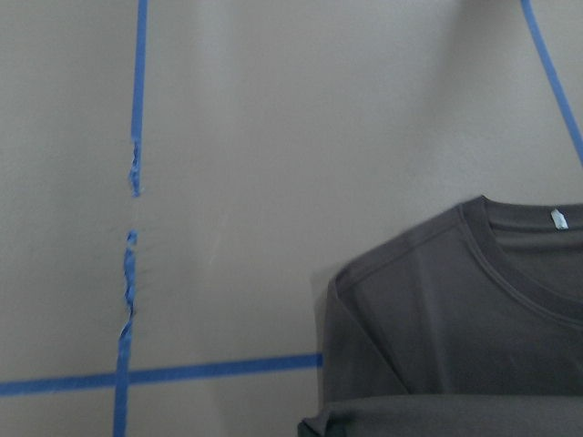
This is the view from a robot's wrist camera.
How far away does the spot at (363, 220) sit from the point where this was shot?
14.2 in.
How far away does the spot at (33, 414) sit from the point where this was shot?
12.2 in.
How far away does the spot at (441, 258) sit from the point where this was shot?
13.6 in.
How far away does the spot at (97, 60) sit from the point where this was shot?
16.7 in.
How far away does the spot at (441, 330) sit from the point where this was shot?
12.7 in.
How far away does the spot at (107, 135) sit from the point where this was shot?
15.5 in.
